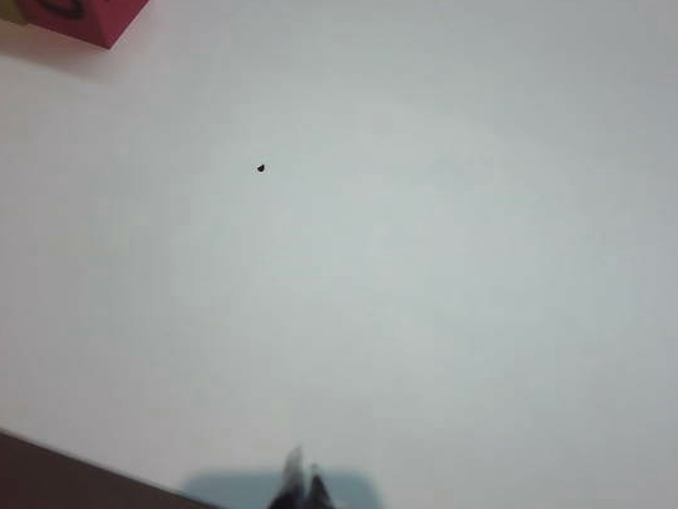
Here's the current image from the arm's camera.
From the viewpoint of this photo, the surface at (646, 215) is 30.1 cm away.
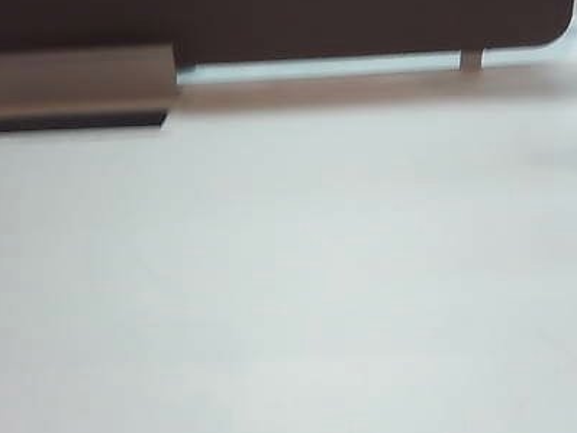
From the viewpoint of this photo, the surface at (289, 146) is 58.6 cm away.
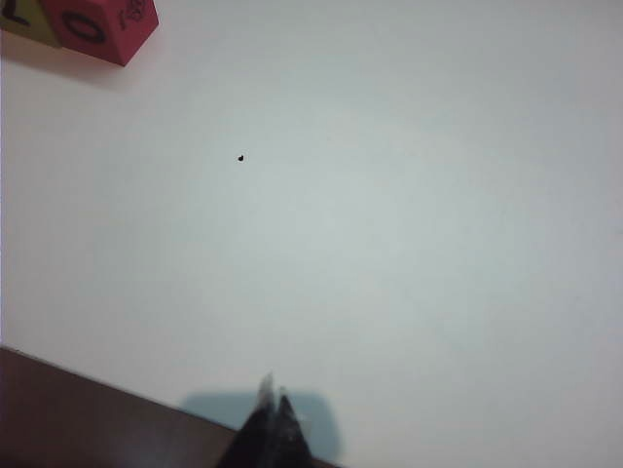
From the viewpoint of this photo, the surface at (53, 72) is 31.6 cm away.
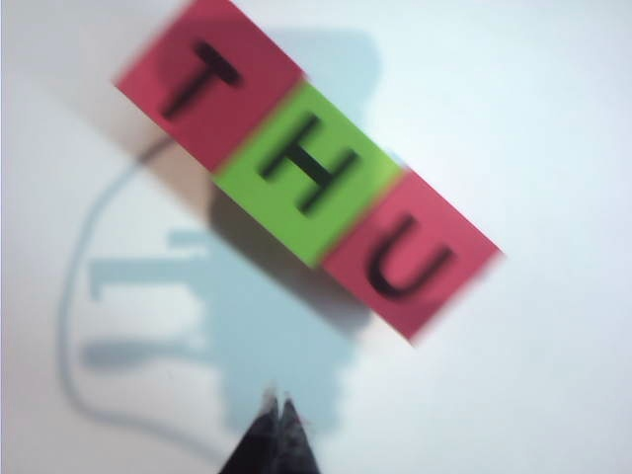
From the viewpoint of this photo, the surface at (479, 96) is 21.6 cm away.
